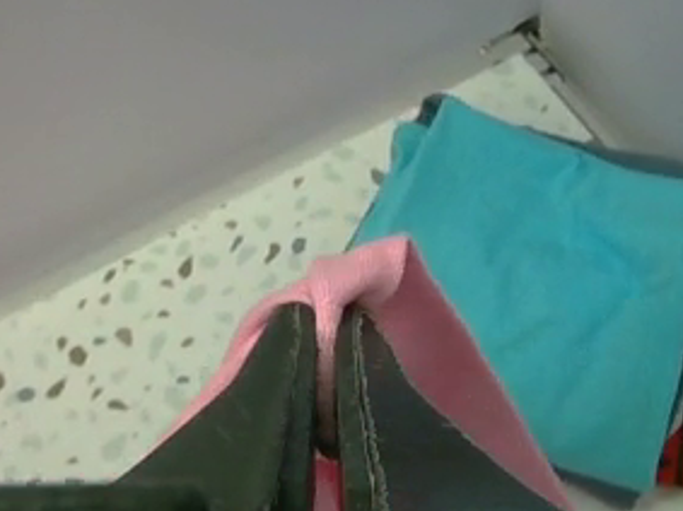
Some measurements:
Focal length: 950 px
(1) What's the depth of the surface at (643,471) in this frame? Use cm. Return JSON.
Solution: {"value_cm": 54.6}
(2) depth from camera for the surface at (182,114)
Use cm. Return JSON.
Solution: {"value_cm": 76.8}
(3) Pick the nearer of the surface at (387,471) and the surface at (225,292). Return JSON.
Solution: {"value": "surface at (387,471)"}
(4) Which one is more in the foreground, the surface at (539,30) or the surface at (242,471)? Return JSON.
Solution: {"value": "surface at (242,471)"}
(5) Could you work out the distance between the surface at (56,256) and the surface at (539,30)? Use cm. Return JSON.
Solution: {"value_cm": 48.0}
(6) Checking: how far is the surface at (56,256) from my camera right now? Use cm. Return JSON.
Solution: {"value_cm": 81.3}
(7) Any idea how far the surface at (182,114) is from the surface at (643,471)? Use cm. Return JSON.
Solution: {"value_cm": 44.3}
(8) Between the surface at (387,471) and the surface at (225,292), what's the distance? Use cm. Return JSON.
Solution: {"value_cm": 68.7}
